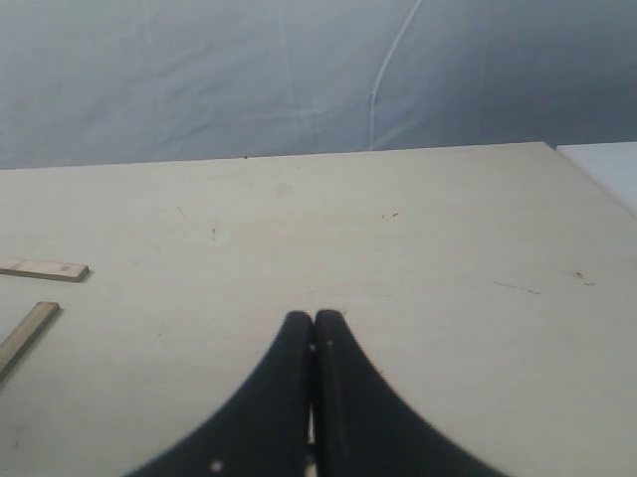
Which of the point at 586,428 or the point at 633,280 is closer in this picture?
the point at 586,428

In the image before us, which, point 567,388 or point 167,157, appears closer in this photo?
point 567,388

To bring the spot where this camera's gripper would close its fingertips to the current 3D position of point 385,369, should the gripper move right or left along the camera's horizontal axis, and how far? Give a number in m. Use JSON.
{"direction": "right", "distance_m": 0.051}

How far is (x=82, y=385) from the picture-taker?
1.173ft

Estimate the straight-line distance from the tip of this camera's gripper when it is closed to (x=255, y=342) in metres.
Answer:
0.282

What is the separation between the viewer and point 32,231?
537mm

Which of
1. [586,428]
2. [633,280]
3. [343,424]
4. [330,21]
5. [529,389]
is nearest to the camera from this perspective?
[343,424]

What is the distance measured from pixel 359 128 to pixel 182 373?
526 mm

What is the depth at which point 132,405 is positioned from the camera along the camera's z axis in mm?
342

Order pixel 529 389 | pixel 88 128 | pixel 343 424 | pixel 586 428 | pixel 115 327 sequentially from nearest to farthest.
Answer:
1. pixel 343 424
2. pixel 586 428
3. pixel 529 389
4. pixel 115 327
5. pixel 88 128

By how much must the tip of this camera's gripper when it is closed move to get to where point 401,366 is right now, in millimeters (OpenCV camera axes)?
(63, 78, 247)

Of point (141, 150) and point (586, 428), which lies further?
point (141, 150)

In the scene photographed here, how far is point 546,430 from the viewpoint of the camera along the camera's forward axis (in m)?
0.320

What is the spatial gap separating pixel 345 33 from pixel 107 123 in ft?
1.283

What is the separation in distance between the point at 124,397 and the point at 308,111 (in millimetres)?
532

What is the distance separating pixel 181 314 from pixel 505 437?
0.865 feet

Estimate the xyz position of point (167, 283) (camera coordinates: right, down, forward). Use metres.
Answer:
(-0.138, 0.060, 0.455)

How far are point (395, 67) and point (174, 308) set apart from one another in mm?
508

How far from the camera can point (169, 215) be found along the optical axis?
0.562 meters

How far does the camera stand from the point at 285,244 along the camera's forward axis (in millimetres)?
506

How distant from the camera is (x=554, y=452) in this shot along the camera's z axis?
307 millimetres

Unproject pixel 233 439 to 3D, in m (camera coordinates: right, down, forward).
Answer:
(-0.011, 0.030, 0.066)

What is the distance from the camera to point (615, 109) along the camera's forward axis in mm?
793

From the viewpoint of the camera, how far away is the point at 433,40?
0.732 m

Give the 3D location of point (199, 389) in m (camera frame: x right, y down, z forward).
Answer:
(-0.084, 0.122, 0.352)

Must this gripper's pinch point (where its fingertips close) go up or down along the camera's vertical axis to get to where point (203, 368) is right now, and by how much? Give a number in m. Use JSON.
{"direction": "down", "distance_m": 0.080}

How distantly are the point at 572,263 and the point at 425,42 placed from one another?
1.346 feet
